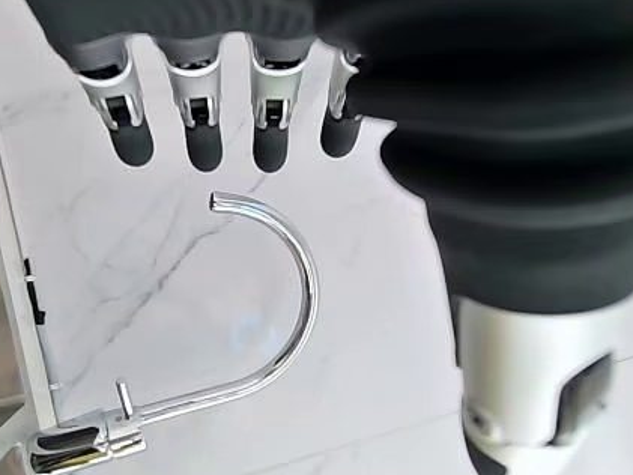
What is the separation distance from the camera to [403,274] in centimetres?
67.9

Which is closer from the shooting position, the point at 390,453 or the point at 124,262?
the point at 124,262

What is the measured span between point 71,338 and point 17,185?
189 mm

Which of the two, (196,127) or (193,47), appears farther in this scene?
(196,127)

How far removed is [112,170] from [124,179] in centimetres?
1.7

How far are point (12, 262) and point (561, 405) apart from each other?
53.8 cm

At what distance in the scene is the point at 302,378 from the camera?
0.614 meters

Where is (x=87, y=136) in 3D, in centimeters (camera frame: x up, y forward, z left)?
(12.3, 55.6, 27.7)

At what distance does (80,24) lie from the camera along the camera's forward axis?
0.077 m

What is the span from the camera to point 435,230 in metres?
0.070

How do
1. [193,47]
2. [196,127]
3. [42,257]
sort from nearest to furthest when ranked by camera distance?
[193,47], [196,127], [42,257]

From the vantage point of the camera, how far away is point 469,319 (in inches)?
2.81

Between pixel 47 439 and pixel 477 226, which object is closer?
pixel 477 226

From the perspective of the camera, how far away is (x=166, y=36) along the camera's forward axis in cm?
8.1

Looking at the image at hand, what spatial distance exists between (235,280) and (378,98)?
1.793 ft

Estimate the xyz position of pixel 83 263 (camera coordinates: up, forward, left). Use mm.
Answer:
(-31, 538, 279)

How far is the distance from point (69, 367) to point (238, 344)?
7.95 inches

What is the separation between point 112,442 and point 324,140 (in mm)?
371

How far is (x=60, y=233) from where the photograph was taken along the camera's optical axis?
1.748ft

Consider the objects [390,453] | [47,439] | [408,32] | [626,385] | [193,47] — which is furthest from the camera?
[626,385]

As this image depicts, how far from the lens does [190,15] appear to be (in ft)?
0.245

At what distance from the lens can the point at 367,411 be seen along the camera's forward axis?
0.639 m

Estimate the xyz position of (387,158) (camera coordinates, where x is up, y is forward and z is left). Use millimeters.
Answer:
(12, 73, -10)
